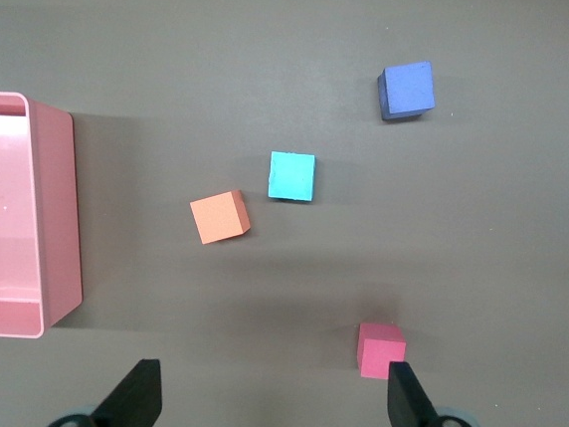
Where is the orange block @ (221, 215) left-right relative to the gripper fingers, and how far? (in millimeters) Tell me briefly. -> Looks like 98 mm left.
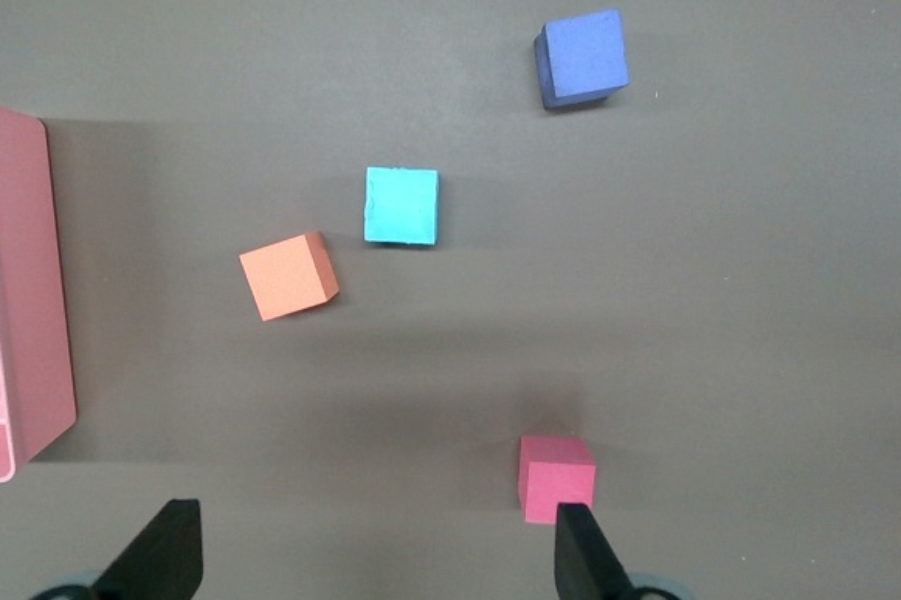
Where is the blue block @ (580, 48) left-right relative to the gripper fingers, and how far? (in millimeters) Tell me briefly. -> Looks like 136 mm right.
